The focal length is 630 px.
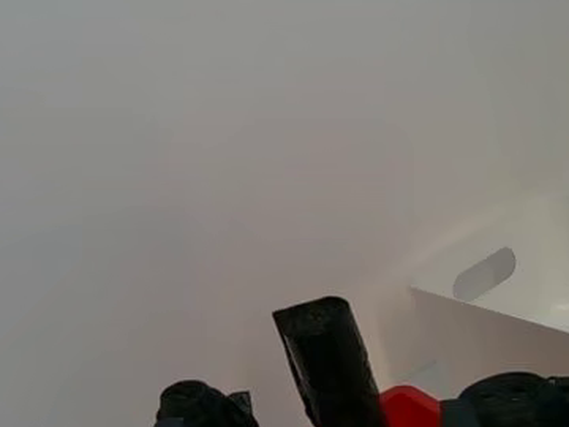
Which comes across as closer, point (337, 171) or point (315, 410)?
point (315, 410)

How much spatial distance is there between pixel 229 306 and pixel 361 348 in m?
0.14

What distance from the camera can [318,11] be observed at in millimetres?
492

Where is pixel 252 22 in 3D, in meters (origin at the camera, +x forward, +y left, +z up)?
(0.468, 0.024, 0.142)

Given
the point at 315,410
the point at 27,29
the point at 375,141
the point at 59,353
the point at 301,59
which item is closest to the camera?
the point at 315,410

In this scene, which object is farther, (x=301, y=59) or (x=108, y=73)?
(x=301, y=59)

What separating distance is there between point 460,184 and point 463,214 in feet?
0.10

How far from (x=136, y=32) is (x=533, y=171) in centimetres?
40.4

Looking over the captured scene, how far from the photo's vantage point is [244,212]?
482 mm

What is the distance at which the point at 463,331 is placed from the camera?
44.7 cm

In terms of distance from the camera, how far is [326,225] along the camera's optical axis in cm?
51.6

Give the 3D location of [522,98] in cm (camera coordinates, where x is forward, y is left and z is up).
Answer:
(60.0, -22.9, 11.0)

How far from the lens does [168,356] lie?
466 mm

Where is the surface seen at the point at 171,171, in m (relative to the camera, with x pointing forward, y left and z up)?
(0.453, 0.082, 0.030)

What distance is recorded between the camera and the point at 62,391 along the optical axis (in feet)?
1.42

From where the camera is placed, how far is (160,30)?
1.440 feet

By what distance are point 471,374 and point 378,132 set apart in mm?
209

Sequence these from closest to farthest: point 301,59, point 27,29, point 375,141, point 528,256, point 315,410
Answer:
point 315,410 < point 27,29 < point 301,59 < point 375,141 < point 528,256

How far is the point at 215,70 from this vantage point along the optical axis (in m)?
0.46

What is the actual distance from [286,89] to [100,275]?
0.20m

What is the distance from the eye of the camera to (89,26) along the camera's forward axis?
41.8 centimetres

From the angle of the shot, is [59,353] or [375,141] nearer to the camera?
[59,353]

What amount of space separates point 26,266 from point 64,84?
124 millimetres
